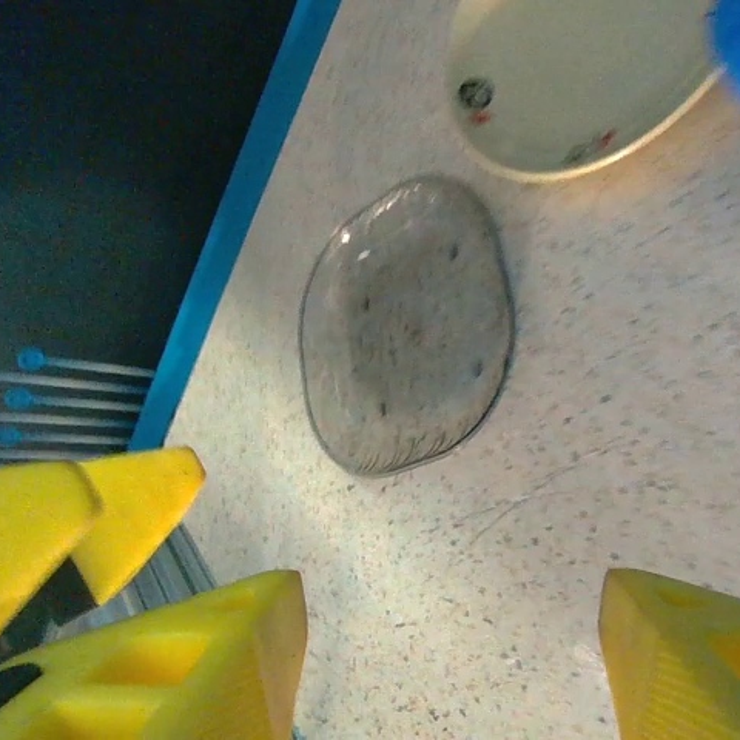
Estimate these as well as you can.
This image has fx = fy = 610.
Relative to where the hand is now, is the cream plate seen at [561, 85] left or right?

right

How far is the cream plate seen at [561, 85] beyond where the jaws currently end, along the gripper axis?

about 23 cm

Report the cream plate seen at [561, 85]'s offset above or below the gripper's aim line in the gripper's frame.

7 cm up

